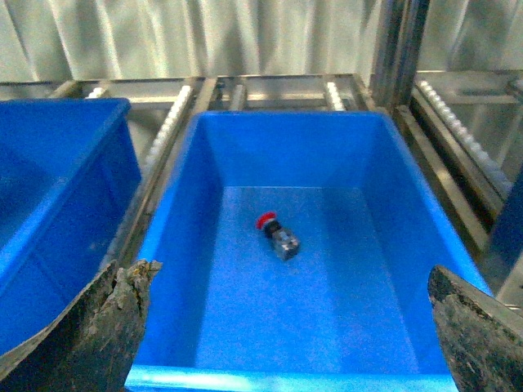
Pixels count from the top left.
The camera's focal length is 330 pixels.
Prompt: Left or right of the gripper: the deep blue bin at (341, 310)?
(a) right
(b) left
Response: a

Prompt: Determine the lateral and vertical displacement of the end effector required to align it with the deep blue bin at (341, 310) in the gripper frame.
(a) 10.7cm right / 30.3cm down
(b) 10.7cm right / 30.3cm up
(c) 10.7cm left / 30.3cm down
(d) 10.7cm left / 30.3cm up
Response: a

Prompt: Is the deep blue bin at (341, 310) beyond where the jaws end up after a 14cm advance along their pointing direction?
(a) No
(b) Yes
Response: b

